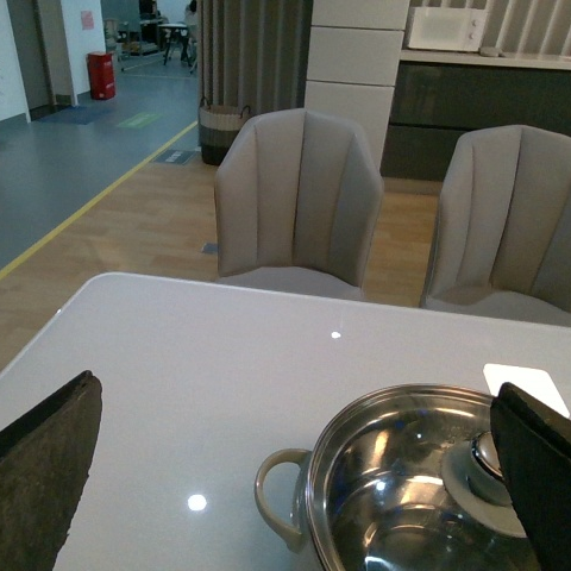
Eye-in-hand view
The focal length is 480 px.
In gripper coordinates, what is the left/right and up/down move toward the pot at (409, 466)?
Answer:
12.9 cm right, 26.7 cm down
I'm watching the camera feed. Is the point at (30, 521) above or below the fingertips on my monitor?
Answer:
Below
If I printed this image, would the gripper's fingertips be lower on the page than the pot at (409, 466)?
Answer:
Nope
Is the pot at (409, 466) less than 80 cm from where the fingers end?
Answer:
Yep
